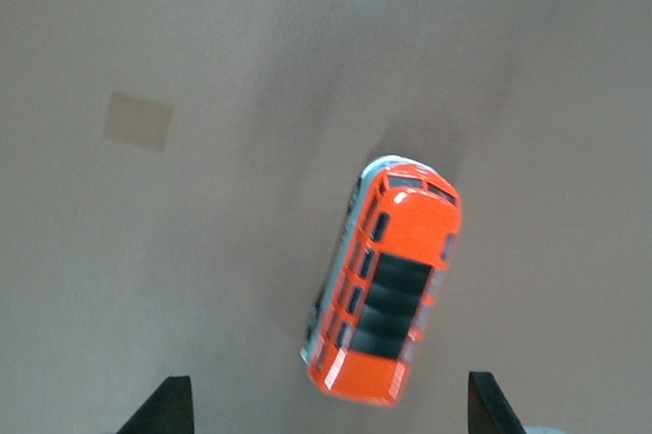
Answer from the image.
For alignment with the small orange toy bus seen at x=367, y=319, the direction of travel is right.
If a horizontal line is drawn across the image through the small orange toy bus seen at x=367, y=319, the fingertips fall below it.
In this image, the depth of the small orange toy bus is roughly 220 millimeters.
